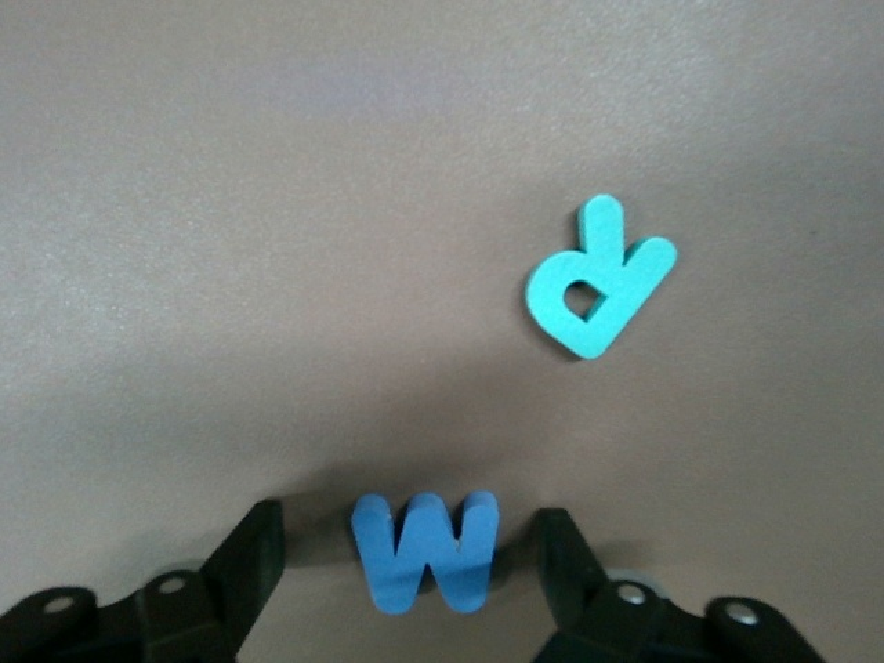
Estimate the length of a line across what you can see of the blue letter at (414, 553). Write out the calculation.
Actual size ≈ 3.5 cm
Opposite edges: (360, 555), (493, 551)
Size in the image = √((493 − 360)² + (555 − 551)²) = 133 px
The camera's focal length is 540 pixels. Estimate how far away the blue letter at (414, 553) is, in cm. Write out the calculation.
Distance = focal length × actual size ÷ size in the image = 540 × 3.5 ÷ 133 = 14.2 cm
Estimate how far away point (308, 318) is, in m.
0.137
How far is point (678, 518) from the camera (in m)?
0.143
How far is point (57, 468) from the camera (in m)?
0.146
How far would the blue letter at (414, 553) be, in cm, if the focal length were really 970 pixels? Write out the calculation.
Distance = focal length × actual size ÷ size in the image = 970 × 3.5 ÷ 133 = 25.5 cm
